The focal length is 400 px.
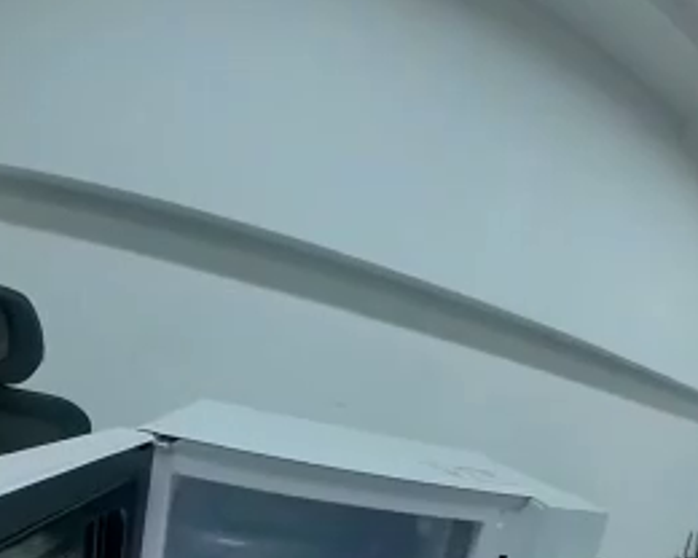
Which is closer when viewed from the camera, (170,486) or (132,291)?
(170,486)

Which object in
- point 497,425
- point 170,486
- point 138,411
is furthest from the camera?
point 497,425

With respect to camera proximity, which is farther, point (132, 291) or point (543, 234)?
point (543, 234)

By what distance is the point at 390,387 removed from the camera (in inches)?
58.07

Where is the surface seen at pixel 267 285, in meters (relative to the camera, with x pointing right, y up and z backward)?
(-0.288, -0.019, -1.445)

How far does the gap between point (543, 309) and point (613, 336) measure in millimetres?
435

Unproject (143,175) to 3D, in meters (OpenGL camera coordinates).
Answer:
(-0.651, 0.347, -1.275)

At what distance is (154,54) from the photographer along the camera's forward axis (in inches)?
53.25

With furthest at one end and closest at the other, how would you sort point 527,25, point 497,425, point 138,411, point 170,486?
point 527,25, point 497,425, point 138,411, point 170,486

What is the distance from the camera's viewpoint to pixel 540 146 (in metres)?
1.687

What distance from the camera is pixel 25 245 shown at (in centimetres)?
127.4

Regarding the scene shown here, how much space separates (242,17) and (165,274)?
0.984m

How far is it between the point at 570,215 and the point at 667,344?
875mm

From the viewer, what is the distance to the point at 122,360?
4.199ft

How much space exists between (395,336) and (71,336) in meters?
1.154

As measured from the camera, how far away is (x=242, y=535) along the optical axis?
1.664 feet

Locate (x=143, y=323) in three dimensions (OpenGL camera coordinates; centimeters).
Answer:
(-69.7, -12.7, -132.1)

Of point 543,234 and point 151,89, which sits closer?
point 151,89

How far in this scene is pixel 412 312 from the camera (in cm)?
155.7

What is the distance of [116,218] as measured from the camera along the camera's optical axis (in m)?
1.365

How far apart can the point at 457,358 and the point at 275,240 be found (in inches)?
32.77

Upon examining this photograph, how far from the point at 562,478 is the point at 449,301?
101.6 centimetres

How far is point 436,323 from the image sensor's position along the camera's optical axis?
1575 mm
